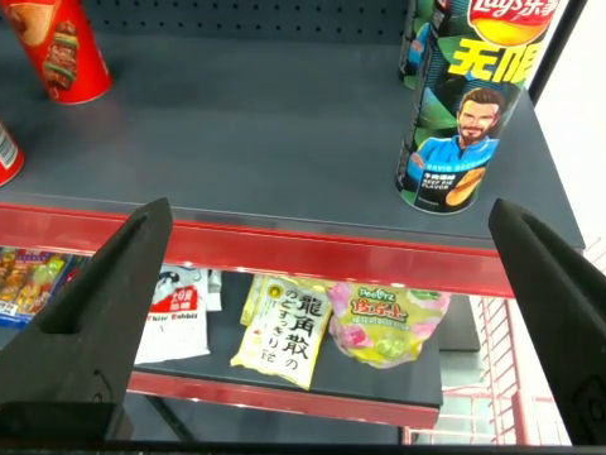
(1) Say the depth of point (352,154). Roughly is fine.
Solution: 368 millimetres
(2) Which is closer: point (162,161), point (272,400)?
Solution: Point (162,161)
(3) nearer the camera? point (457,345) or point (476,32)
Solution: Point (476,32)
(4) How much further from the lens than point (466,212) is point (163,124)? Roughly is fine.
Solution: 82 millimetres
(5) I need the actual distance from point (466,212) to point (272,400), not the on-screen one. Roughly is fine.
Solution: 476 millimetres
